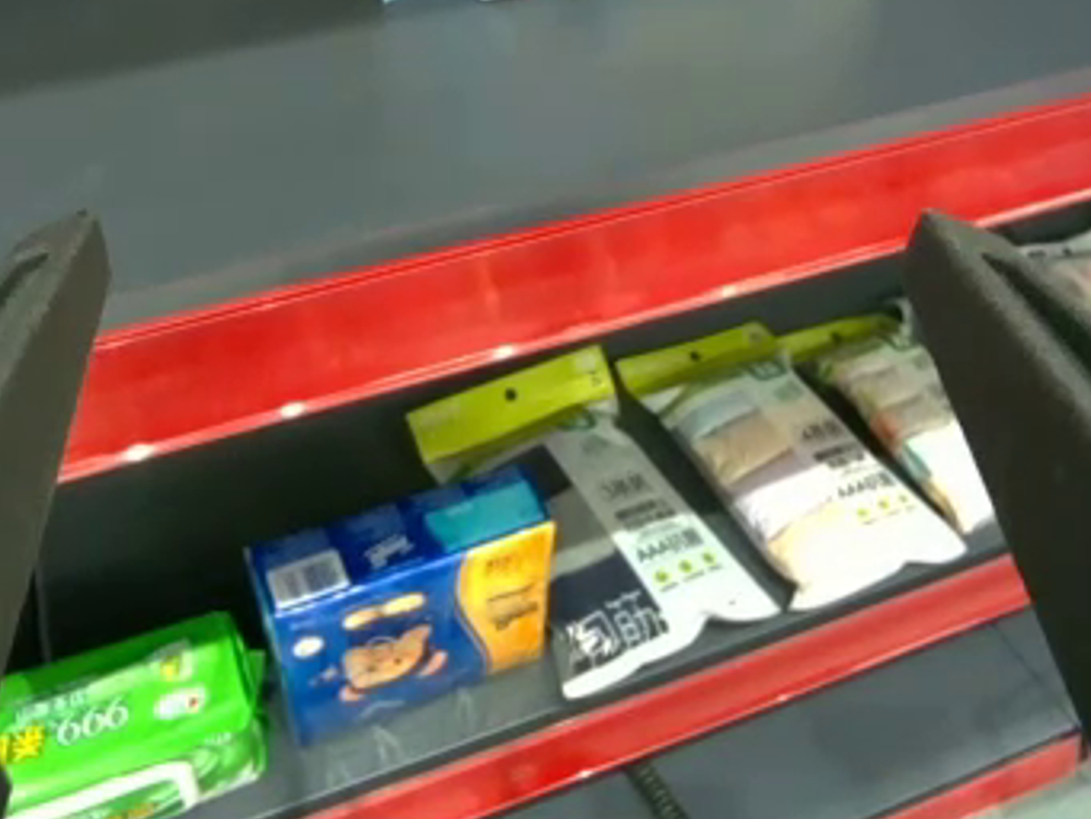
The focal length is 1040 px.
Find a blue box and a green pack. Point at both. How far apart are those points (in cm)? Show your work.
Blue box: at (404, 593), depth ≈ 55.2 cm
Green pack: at (126, 734), depth ≈ 53.3 cm
Gap in the image plane ≈ 15.8 cm
Depth gap = 55.2 − 53.3 = 1.9 cm
Straight-line distance = √(gap in the image plane² + depth gap²) = √(15.8² + 1.9²) = 15.9 cm
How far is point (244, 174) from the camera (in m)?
0.341
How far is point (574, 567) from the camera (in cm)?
66.7
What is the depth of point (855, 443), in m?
0.758
